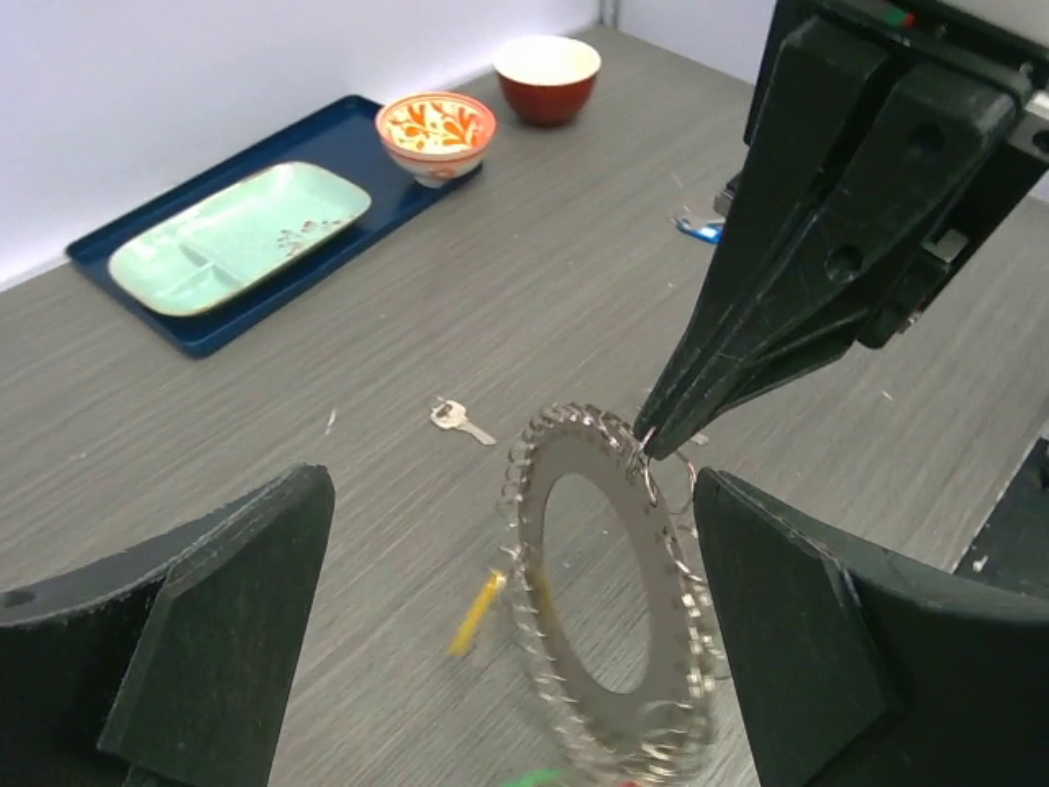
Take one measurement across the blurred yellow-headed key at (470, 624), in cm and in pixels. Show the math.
Real size ≈ 5.5 cm
Endpoints: (455, 655), (499, 571)
Size in the image = √((499 - 455)² + (655 - 571)²) = 95 px
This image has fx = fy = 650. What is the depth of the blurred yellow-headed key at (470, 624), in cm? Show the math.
Distance from the camera = focal length × real size / size in the image = 650 × 5.5 / 95 = 37.6 cm
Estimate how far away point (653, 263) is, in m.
0.580
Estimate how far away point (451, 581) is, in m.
0.394
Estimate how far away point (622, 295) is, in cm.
55.4
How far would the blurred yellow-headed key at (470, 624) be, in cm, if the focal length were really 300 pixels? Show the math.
Distance from the camera = focal length × real size / size in the image = 300 × 5.5 / 95 = 17.4 cm
